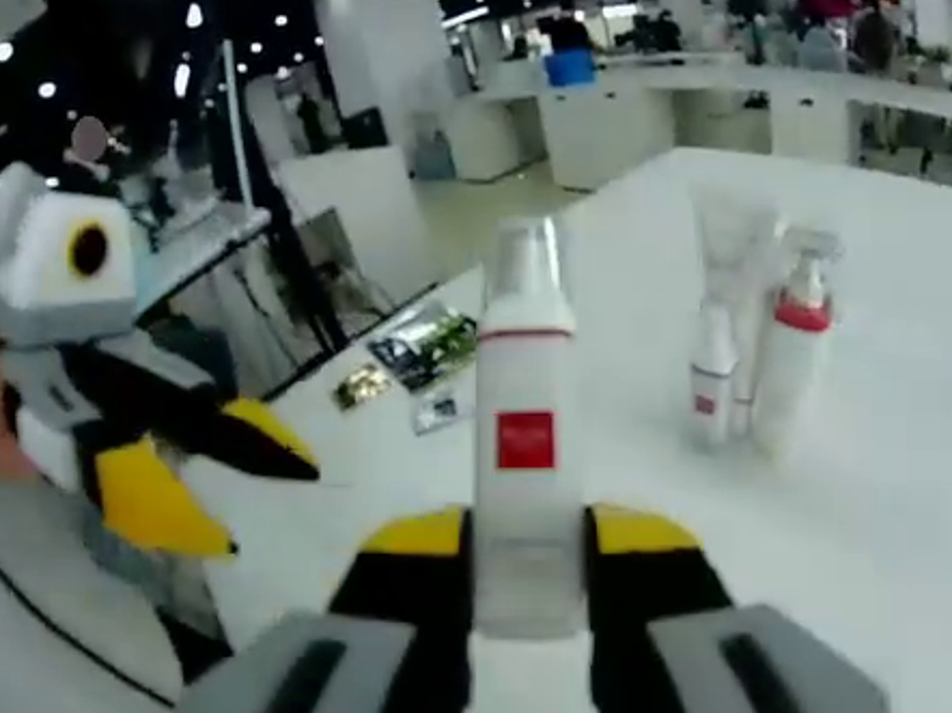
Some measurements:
(1) Report the depth value at the packets. Use a full sentence.
Solution: The depth of the packets is 0.493 metres.
(2) the red label how wide
Use a full sentence.
Solution: Side to side, the width of the red label is about 0.014 metres.
(3) Range to the pump bottle? Use a full sentence.
Solution: The pump bottle lies at roughly 0.239 metres from the camera.
(4) I want to know how far the pump bottle @ (x=789, y=345) is from the packets @ (x=403, y=365). Use a full sentence.
Solution: The distance from the pump bottle to the packets is 0.394 metres.
(5) Where along the depth axis is the red label, counting from the camera? Use a full sentence.
Solution: The red label is at a depth of 0.108 metres.
